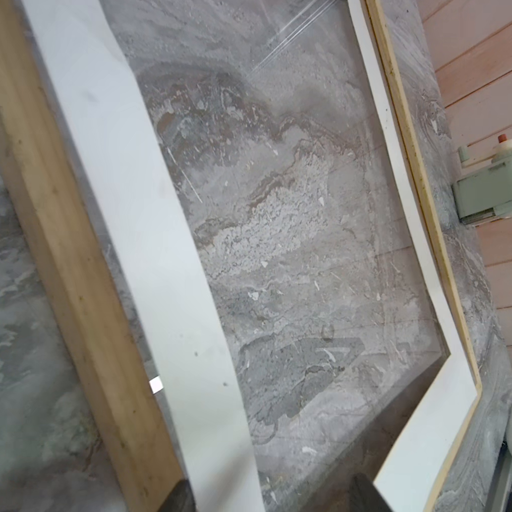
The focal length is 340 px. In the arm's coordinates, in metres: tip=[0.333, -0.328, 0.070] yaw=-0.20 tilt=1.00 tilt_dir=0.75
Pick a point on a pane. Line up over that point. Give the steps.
Pane: at (246, 61)
Where the gripper would land: (172, 471)
Error right in the image ≈ 0.025 m
Error up in the image ≈ 0.207 m
Image right, in the arm's axes = (cos(yaw), sin(yaw)) = (cos(-0.20), sin(-0.20)) = (0.980, -0.199)
Image up, in the arm's axes = (-sin(yaw), cos(yaw)) = (0.199, 0.980)
Move = error right × image right + error up × image up = 0.025 × (0.980, -0.199) + 0.207 × (0.199, 0.980) = (0.066, 0.198) m
Target = tip + move = (0.333, -0.328) + (0.066, 0.198) = (0.399, -0.130) m
Distance to move = √(0.066² + 0.198²) = 0.209 m
Lined up to begin with (within 0.02 m)? 0.209 ≥ 0.02, so no
